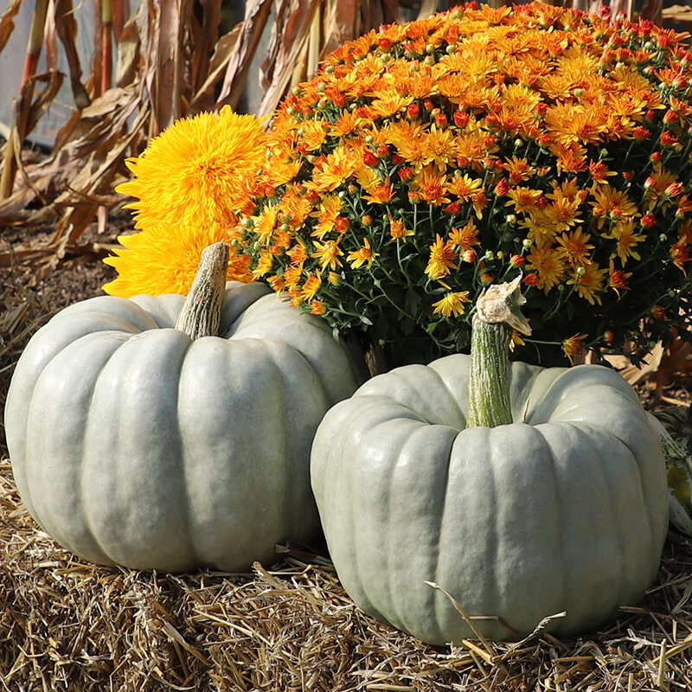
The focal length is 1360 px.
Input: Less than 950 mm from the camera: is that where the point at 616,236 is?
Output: no
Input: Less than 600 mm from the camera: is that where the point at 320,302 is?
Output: no
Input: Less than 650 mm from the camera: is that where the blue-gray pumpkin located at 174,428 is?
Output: no
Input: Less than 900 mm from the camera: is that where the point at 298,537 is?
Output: no
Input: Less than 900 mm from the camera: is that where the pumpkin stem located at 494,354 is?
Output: no
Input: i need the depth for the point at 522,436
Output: 43.4 in
